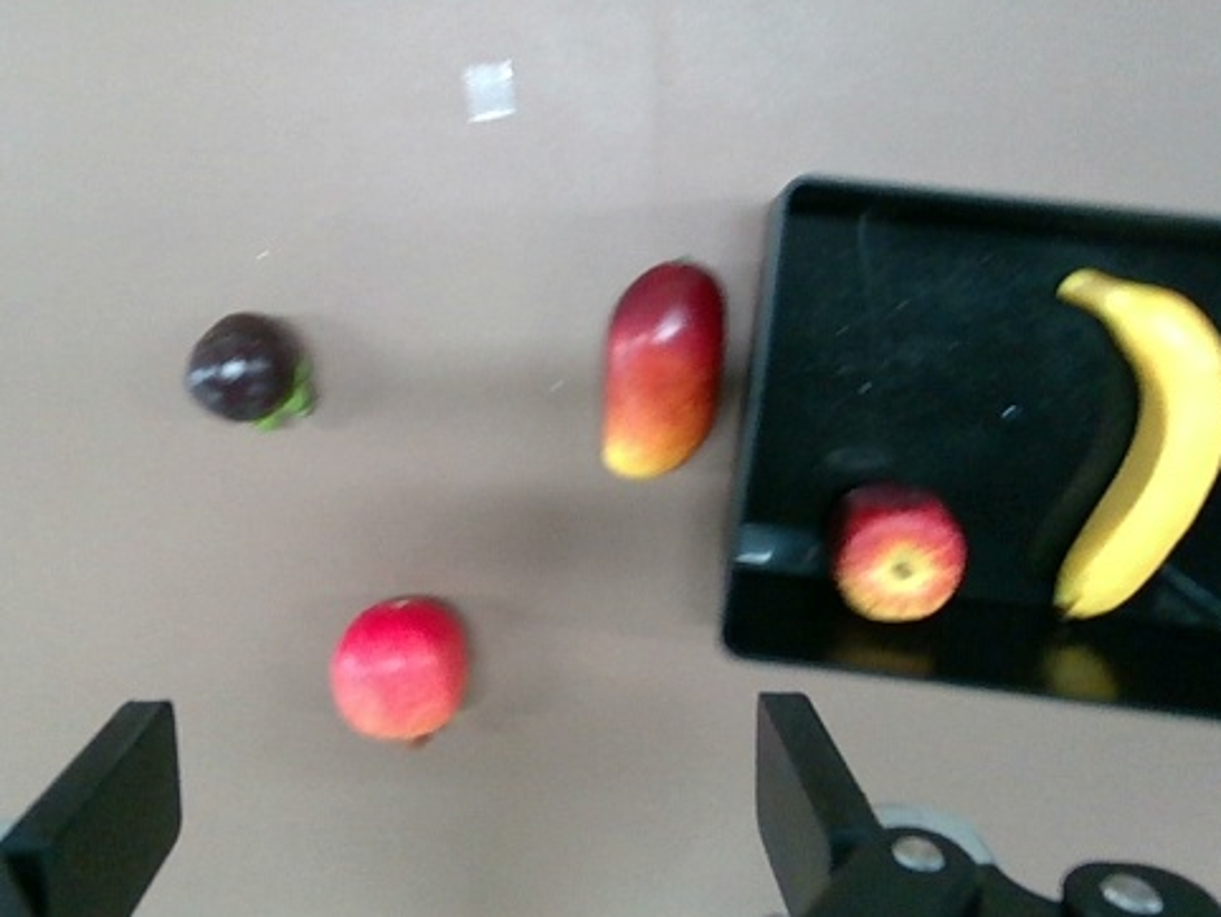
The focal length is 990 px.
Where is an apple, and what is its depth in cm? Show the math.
Pixel: (895, 538)
Edge pixels: (899, 485), (899, 621)
Size in pixels = 621 - 485 = 136 px
Actual size ≈ 7.4 cm
Depth = focal length · actual size / size in pixels = 990 · 7.4 / 136 = 53.9 cm
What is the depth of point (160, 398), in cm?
59.8
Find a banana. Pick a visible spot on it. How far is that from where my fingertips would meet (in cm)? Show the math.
Where the fingertips would meet: at (473, 719), depth ≈ 16.4 cm
Banana: at (1171, 343), depth ≈ 49.7 cm
Ahead = object depth - fingertip depth = 49.7 - 16.4 = 33.3 cm
Right of the fingertips ≈ 33.6 cm
Down from the fingertips ≈ -6.5 cm
Straight-line distance = √(ahead² + right² + down²) = √(33.3² + 33.6² + (-6.5)²) = 47.8 cm
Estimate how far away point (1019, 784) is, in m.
0.593
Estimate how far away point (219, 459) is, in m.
0.601
